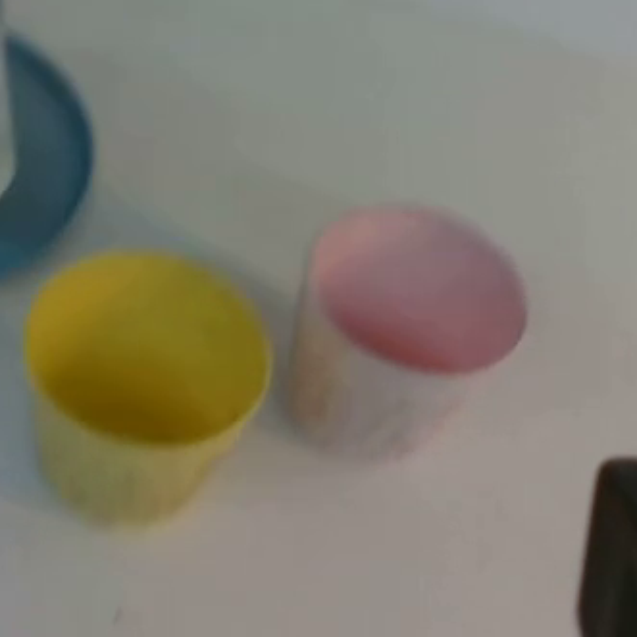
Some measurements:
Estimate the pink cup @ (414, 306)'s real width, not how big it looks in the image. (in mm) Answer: 80 millimeters
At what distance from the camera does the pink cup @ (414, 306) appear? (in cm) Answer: 49.2 centimeters
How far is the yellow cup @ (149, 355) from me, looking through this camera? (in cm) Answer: 45.6 centimeters
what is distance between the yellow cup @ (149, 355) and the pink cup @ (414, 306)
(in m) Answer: 0.117 meters
